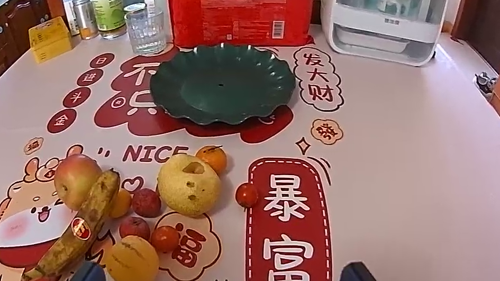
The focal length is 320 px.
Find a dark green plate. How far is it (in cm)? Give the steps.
Position in the image: (231, 84)
Edges: (149, 85), (294, 82)
Size in pixels = √((294 − 149)² + (85 − 82)²) = 145 px
Actual size ≈ 23.9 cm
Depth = focal length × actual size / size in pixels = 320 × 23.9 / 145 = 52.7 cm
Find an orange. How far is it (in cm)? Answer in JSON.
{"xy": [214, 156], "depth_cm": 39.1}
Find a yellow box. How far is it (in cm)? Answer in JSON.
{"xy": [49, 39], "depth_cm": 65.1}
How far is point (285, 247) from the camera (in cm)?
34.3
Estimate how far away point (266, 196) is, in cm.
38.9
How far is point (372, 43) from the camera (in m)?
0.581
